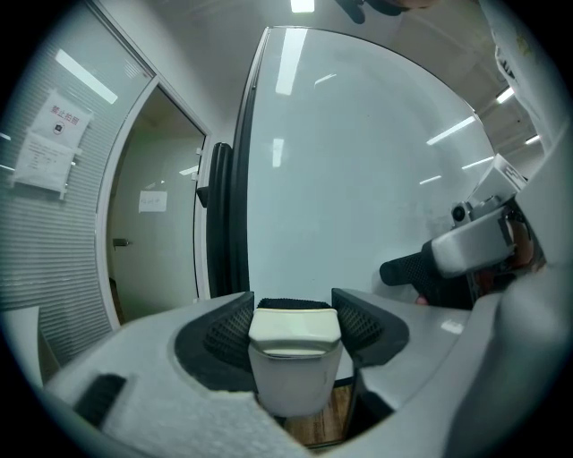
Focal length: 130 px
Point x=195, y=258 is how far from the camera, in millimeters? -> 1233 mm
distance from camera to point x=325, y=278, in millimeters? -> 135 mm
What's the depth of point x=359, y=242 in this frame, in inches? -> 5.3 in
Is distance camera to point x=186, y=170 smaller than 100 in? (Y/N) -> Y
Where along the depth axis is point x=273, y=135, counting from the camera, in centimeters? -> 13.6 cm
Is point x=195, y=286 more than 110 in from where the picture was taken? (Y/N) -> N
